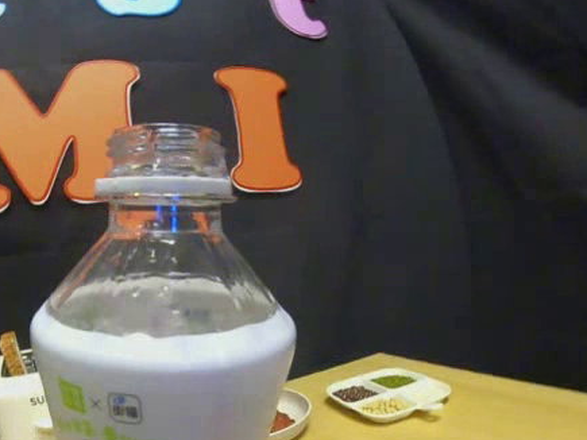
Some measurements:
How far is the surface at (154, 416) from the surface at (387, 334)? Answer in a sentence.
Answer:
It comes to 89.1 cm.
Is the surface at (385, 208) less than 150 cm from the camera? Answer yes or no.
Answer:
yes
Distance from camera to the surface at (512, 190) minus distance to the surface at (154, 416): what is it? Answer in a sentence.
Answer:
That's about 104.1 cm.
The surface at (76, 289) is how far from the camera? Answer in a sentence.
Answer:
It's about 8.1 cm away.
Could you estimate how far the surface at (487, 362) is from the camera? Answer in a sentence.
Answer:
I'd estimate 107.1 cm.
